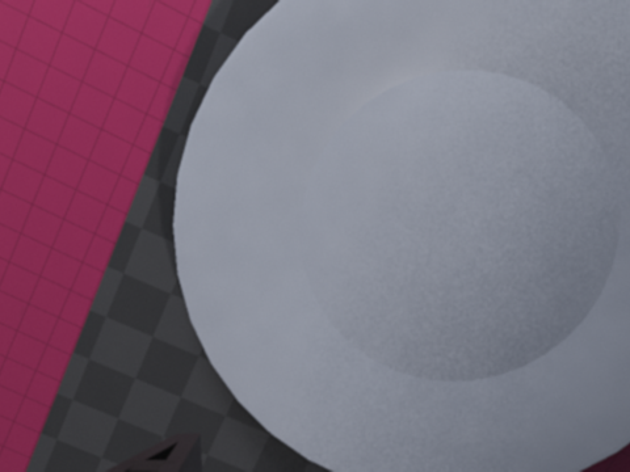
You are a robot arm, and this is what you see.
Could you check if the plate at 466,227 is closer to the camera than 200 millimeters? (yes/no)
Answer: no
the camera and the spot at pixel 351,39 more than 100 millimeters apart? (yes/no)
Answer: yes
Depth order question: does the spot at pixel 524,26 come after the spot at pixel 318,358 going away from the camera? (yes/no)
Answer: no
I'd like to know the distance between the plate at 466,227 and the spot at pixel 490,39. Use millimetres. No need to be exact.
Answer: around 81 millimeters
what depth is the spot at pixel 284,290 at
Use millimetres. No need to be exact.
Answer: around 294 millimeters
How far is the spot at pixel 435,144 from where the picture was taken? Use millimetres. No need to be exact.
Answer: around 279 millimeters
